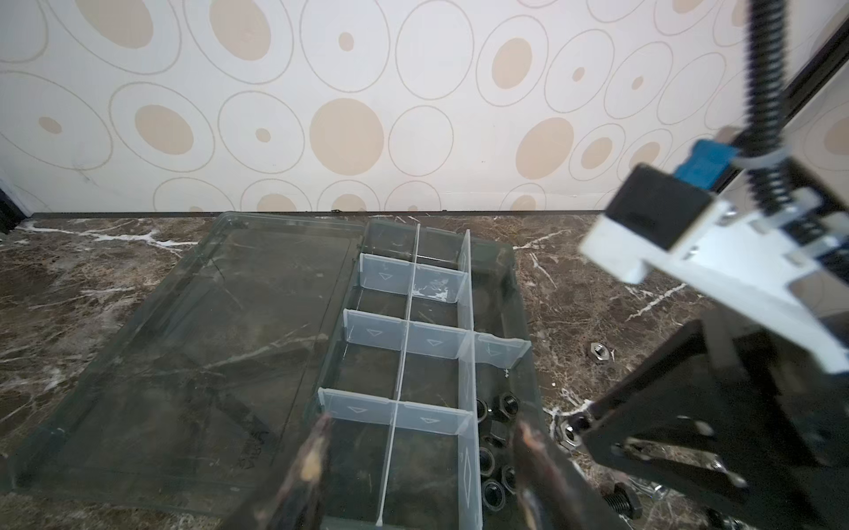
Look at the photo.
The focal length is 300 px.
how much distance between gripper fingers and the dividers at 383,277
[A] 469 millimetres
[B] 267 millimetres
=> [B] 267 millimetres
The containers at 427,376: how far in front of the fingers, along the direction the hand points?
[A] 76 millimetres
[B] 112 millimetres
[C] 166 millimetres
=> [C] 166 millimetres
In the left-right direction, how far is the containers at 427,376 from the fingers?
=> 7 millimetres to the right
